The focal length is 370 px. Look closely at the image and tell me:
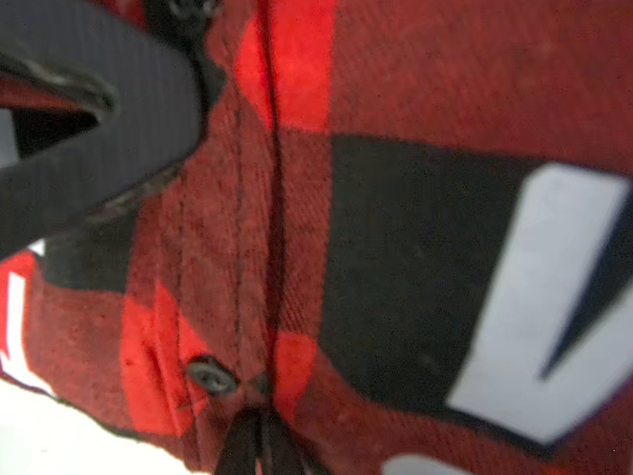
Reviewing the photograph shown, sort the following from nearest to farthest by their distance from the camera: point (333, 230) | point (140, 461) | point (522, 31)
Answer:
point (522, 31) → point (333, 230) → point (140, 461)

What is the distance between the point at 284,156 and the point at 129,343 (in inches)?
2.41

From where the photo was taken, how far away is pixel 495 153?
0.056 meters

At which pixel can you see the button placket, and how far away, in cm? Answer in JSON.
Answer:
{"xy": [254, 346], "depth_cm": 7.8}

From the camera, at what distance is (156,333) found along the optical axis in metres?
0.085

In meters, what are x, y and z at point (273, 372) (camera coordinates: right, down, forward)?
(-0.010, 0.028, 0.084)

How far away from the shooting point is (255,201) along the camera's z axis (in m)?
0.070

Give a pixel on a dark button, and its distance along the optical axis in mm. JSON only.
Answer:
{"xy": [211, 374], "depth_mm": 82}

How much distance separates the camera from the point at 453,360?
0.072 m

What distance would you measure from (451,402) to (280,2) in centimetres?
7.3

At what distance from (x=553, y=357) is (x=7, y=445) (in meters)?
0.293

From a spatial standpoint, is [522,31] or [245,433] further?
[245,433]

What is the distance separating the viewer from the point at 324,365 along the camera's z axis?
0.080 metres

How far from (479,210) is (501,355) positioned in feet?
0.083

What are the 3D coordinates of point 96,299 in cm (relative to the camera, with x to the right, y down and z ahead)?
(-5.8, 1.5, 9.0)

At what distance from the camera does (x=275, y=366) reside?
0.084 meters

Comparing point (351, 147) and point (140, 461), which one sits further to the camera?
point (140, 461)

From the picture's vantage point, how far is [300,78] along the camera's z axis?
0.062 meters

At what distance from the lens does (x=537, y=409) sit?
7.1cm
